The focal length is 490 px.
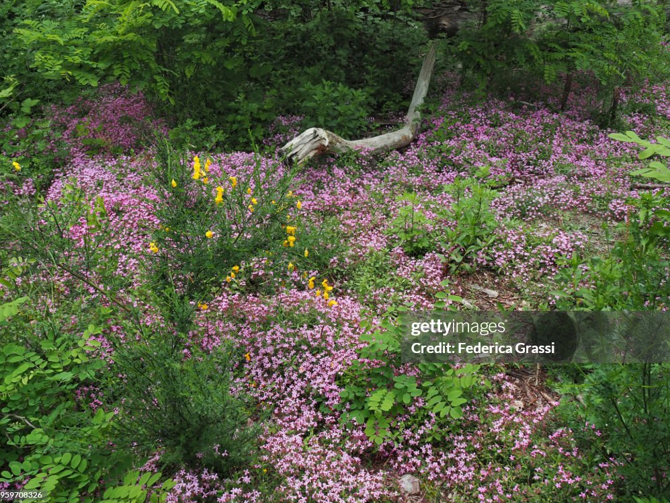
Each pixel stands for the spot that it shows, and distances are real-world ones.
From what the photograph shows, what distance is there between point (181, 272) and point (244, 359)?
33.6 inches

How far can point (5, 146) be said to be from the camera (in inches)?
268

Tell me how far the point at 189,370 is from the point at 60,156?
5.58 m

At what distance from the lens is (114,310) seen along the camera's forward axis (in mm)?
3566

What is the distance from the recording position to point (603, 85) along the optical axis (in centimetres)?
754

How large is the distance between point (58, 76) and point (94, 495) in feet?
17.3

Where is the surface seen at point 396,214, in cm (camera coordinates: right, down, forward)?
(71, -43, 574)

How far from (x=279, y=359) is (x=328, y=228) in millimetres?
2009

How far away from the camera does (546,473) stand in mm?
3004

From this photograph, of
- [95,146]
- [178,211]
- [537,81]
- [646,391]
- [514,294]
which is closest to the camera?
[646,391]

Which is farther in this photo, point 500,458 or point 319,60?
point 319,60

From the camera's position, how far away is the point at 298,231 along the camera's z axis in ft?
14.7

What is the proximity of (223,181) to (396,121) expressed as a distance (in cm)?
443

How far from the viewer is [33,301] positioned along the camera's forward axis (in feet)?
13.5

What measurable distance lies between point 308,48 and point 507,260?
532 centimetres

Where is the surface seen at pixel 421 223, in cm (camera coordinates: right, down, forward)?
(92, -30, 526)

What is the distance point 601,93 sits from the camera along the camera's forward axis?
7931 millimetres

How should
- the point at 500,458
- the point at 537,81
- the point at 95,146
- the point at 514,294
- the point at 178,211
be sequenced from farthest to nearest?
the point at 537,81 → the point at 95,146 → the point at 514,294 → the point at 178,211 → the point at 500,458

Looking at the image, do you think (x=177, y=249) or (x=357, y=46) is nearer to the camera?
(x=177, y=249)

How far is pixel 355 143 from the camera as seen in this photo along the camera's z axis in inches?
280

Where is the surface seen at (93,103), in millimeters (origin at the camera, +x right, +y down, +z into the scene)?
(-4034, -2477, 8191)

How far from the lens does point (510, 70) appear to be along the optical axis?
8.57 m

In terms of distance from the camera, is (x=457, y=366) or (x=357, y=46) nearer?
(x=457, y=366)
